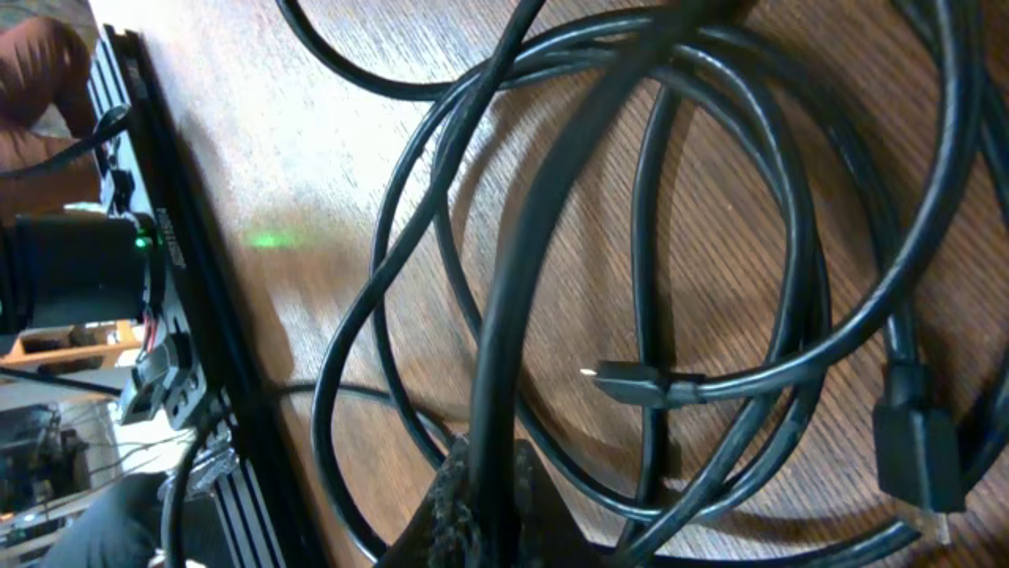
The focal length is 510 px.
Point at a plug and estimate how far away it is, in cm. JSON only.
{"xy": [912, 425], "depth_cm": 9.8}
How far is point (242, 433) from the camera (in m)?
0.275
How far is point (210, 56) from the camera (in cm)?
31.7
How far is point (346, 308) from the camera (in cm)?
24.0
